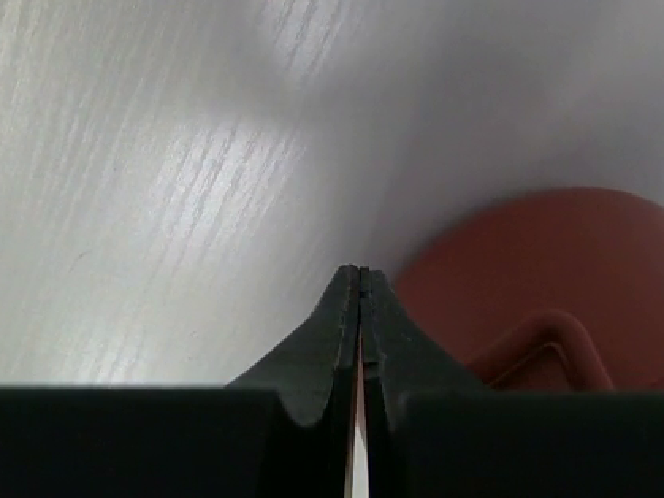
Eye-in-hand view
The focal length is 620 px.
When you look at this picture and think about how far things are from the camera, which would you say is nearer, pixel (292, 170) or pixel (332, 330)?
Pixel (332, 330)
What distance is pixel (37, 168) from the camera at?
0.168 metres
How far does pixel (637, 48) lie from the point of view of this shot?
0.187 metres
By what amount is pixel (260, 216) deeper than pixel (520, 432)?
0.159 metres
In this picture, how far from the camera is pixel (536, 227)?
0.196 metres
What's the distance between pixel (637, 48) and pixel (37, 168)?
0.182 metres
